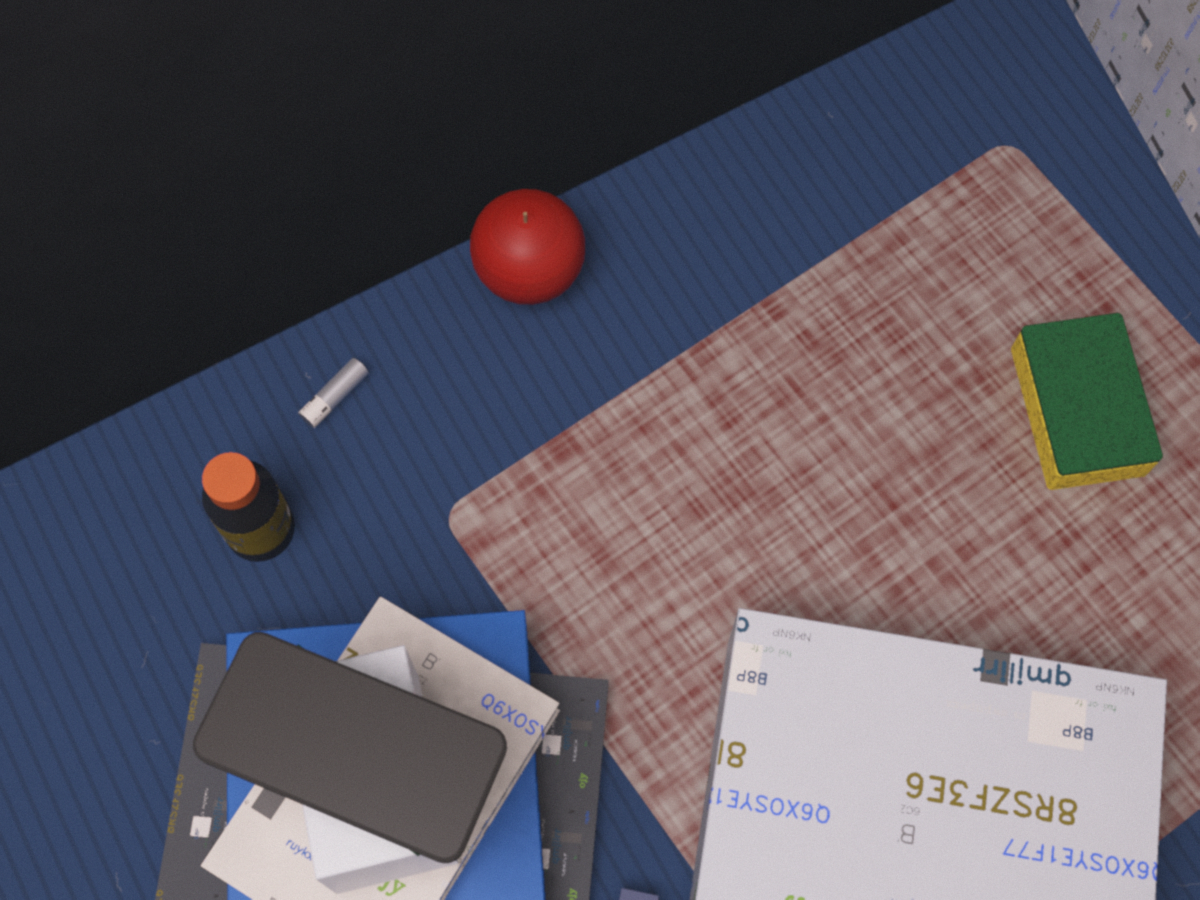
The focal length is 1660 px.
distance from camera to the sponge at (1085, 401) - 1031 millimetres.
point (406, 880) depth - 898 millimetres.
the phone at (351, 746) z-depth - 797 millimetres.
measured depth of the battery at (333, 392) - 1052 millimetres.
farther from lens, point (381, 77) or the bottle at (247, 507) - Point (381, 77).
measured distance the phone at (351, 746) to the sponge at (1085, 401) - 511 millimetres.
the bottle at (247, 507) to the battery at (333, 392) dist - 123 millimetres.
